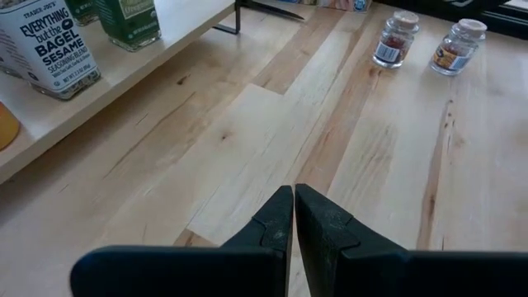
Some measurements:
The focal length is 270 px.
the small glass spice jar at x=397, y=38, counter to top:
6 cm
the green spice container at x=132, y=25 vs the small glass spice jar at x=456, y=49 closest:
the green spice container
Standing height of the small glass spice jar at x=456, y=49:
6 cm
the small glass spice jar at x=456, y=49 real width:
4 cm
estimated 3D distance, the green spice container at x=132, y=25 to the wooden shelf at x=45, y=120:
11 cm
